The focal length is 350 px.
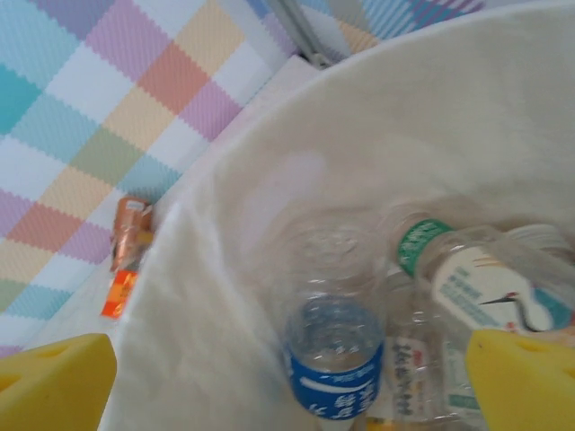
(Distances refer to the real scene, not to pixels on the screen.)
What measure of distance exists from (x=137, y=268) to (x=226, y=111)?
12.78 inches

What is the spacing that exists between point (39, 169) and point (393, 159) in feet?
1.891

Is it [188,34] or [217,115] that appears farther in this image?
[217,115]

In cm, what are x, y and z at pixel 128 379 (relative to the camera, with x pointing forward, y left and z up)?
(14.8, 6.5, -6.9)

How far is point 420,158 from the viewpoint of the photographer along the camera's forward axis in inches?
7.66

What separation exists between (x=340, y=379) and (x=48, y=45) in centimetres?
53.9

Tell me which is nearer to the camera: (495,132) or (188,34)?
(495,132)

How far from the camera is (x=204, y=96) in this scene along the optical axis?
62.0 centimetres

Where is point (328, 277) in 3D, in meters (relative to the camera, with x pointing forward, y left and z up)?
(0.212, -0.027, -0.036)

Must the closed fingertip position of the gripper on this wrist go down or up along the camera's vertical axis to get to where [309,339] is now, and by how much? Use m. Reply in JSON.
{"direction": "down", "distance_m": 0.036}

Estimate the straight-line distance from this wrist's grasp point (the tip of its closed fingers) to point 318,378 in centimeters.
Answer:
12.5

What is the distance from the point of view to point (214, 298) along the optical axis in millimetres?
176

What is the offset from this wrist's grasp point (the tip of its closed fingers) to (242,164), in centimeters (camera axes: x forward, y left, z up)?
(7.6, 2.1, 6.0)

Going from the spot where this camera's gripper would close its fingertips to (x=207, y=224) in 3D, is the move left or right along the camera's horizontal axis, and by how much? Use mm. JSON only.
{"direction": "left", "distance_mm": 38}

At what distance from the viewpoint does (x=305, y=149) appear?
17.9cm

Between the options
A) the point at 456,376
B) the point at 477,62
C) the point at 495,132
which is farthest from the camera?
the point at 456,376

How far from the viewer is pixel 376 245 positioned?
22.7 centimetres

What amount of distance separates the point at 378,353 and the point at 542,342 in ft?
0.469

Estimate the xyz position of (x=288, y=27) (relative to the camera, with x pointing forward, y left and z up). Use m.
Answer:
(0.602, -0.010, 0.325)

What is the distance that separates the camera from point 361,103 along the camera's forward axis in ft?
0.553

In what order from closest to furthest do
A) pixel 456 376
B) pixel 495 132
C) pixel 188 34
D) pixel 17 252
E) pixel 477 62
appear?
pixel 477 62 → pixel 495 132 → pixel 456 376 → pixel 188 34 → pixel 17 252

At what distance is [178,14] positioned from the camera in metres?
0.520

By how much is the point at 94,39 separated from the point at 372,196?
0.478 meters

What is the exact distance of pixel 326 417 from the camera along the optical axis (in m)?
0.210

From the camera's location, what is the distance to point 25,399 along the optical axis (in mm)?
64

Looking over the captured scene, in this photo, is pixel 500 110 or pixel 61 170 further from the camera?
pixel 61 170

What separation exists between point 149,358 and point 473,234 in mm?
174
